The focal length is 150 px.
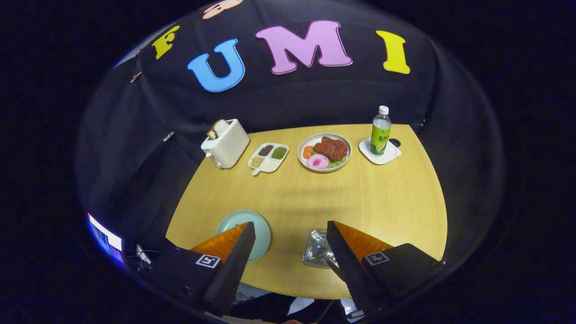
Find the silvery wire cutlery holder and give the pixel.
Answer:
(315, 249)

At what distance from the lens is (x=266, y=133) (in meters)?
0.79

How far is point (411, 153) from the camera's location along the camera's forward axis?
1.421ft

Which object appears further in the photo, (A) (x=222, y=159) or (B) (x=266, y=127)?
(B) (x=266, y=127)

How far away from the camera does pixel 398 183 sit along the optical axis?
1.254 feet

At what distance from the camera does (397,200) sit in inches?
13.78

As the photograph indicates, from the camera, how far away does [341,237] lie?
108 millimetres

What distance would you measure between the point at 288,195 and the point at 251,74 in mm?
616

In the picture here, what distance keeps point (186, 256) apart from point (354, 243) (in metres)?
0.12

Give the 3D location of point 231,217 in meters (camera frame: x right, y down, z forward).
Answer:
(-0.202, 0.191, 0.447)

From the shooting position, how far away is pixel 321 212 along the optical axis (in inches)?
16.04

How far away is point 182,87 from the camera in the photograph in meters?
0.55

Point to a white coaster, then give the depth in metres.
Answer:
(389, 156), 0.453 metres

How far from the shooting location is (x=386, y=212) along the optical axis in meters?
0.34

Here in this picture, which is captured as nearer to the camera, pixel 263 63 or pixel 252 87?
pixel 263 63

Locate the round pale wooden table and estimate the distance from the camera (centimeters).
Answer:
(382, 198), 37.3 centimeters

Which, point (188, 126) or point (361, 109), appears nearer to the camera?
point (361, 109)

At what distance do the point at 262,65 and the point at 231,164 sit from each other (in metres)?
0.54

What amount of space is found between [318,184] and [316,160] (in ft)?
0.36

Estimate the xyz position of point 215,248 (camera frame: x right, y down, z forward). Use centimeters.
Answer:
(-5.9, 7.1, 8.6)

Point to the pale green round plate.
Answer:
[261,225]
